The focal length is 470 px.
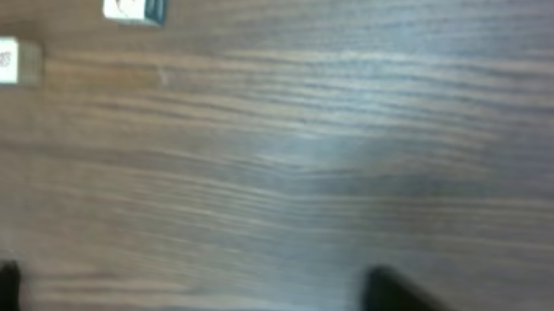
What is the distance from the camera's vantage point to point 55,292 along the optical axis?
0.357 metres

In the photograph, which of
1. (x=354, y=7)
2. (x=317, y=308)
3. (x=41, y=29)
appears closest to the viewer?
(x=354, y=7)

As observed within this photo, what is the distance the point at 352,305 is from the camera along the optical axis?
31.0 centimetres

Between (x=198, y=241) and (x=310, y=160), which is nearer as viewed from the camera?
(x=310, y=160)

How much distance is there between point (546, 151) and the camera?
0.917ft

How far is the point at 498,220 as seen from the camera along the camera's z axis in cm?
28.8

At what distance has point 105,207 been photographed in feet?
1.119

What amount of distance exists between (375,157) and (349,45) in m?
0.070

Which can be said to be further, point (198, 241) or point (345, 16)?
point (198, 241)

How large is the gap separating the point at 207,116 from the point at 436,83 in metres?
0.144

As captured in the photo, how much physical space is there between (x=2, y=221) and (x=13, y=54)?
142 mm

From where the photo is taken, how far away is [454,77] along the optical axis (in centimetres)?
28.5

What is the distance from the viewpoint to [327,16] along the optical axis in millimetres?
296

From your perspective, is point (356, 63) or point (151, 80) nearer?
point (356, 63)

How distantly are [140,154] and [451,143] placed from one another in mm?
202

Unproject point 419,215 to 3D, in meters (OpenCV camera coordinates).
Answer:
(0.082, 0.035, 0.296)

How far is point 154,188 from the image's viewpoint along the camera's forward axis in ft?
1.087

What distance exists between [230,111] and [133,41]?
0.295 ft

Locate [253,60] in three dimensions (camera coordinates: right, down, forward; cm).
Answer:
(-1.6, -6.3, 30.8)

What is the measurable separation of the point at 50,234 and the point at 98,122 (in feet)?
0.325

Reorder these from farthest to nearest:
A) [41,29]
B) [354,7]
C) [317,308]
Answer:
[41,29] → [317,308] → [354,7]

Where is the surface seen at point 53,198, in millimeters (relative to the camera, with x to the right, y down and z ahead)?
(-175, 34, 351)

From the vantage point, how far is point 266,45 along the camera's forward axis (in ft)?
1.001
